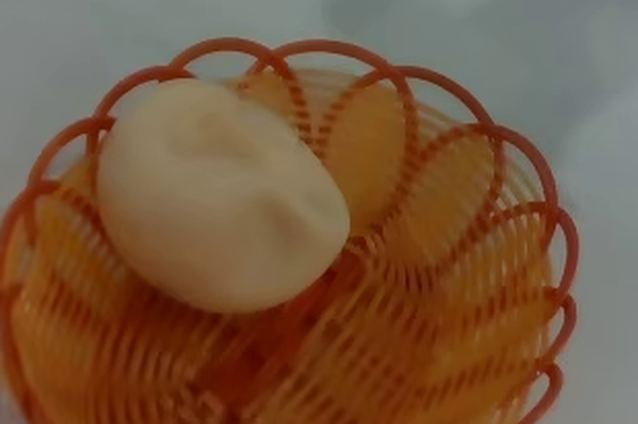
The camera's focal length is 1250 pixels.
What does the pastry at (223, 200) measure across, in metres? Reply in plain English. Side to side, the width of the pastry at (223, 200) is about 0.067 metres.
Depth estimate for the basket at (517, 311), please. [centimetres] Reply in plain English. Measured from the camera, the basket at (517, 311) is 34.2 centimetres away.
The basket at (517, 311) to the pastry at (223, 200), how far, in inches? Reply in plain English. Measured in 3D, the distance from the basket at (517, 311) to the pastry at (223, 200) is 3.6 inches.
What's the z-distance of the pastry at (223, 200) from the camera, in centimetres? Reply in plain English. The range from the camera to the pastry at (223, 200) is 30.9 centimetres.
